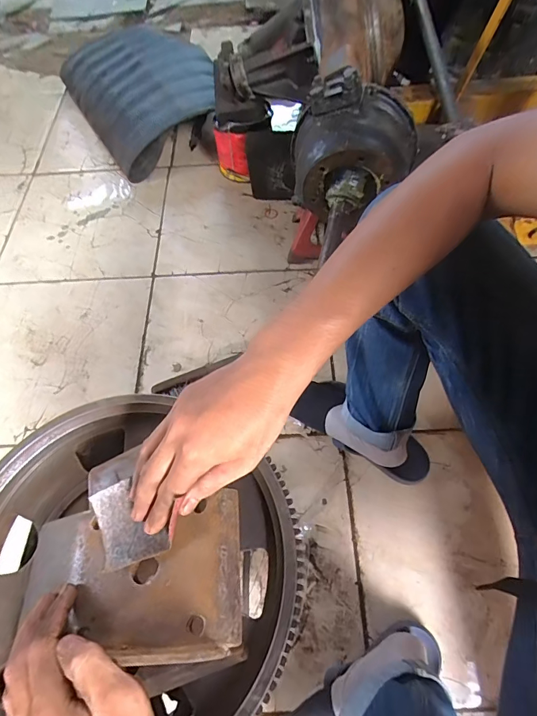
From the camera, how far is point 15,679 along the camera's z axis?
24.1 centimetres

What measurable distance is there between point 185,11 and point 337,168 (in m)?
1.286

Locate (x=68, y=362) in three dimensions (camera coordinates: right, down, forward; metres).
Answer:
(-0.429, 0.009, 0.816)

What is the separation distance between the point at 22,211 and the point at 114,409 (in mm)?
906

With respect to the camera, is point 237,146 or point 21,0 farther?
point 21,0

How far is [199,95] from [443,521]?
116.1 centimetres

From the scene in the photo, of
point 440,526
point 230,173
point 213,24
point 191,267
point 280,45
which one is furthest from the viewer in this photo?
point 213,24

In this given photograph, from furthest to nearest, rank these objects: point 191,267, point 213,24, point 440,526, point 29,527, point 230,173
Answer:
point 213,24 → point 230,173 → point 191,267 → point 440,526 → point 29,527

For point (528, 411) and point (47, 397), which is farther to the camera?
point (47, 397)

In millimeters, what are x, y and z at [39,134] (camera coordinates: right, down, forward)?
(-683, -667, 1140)

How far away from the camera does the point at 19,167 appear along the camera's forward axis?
1.090m

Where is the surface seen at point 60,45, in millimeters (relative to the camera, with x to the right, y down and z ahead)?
(-721, -1082, 1322)

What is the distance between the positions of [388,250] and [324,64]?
0.627 metres

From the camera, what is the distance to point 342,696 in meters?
0.478

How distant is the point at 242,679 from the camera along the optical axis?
12.37 inches

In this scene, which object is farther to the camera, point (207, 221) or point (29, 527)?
point (207, 221)

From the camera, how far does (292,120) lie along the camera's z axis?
3.769 feet

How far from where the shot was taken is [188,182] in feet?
3.395

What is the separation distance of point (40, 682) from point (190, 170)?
1.099 m

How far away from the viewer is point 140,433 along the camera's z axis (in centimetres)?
41.6

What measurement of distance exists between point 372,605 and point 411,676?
0.529ft

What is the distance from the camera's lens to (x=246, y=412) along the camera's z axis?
10.39 inches

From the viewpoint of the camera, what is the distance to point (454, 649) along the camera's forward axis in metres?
0.564
